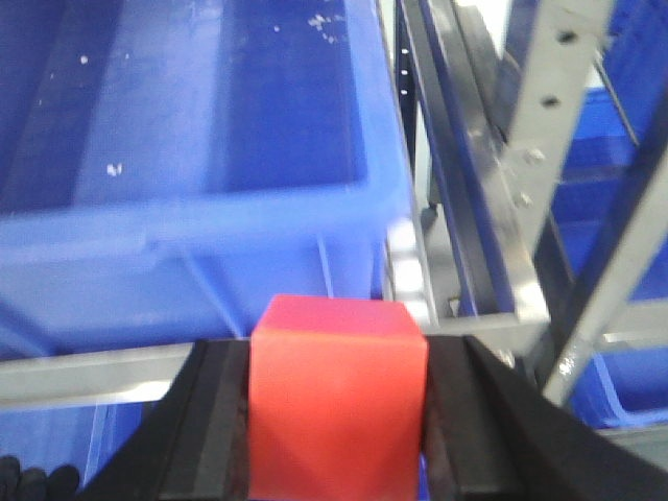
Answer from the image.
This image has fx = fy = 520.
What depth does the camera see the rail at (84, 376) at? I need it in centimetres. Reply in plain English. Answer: The rail at (84, 376) has a depth from the camera of 38.3 centimetres.
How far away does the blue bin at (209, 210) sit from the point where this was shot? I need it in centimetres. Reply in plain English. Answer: The blue bin at (209, 210) lies at roughly 23.1 centimetres from the camera.
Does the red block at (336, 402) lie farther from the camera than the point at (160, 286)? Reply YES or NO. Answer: NO
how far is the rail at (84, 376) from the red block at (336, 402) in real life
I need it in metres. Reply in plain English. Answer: A string stretched from the red block at (336, 402) to the rail at (84, 376) would measure 0.349 metres.
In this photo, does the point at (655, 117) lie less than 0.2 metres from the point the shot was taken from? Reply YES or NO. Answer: NO
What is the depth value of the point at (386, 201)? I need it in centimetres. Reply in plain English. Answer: Along the camera's viewing axis, the point at (386, 201) is 22.8 centimetres out.
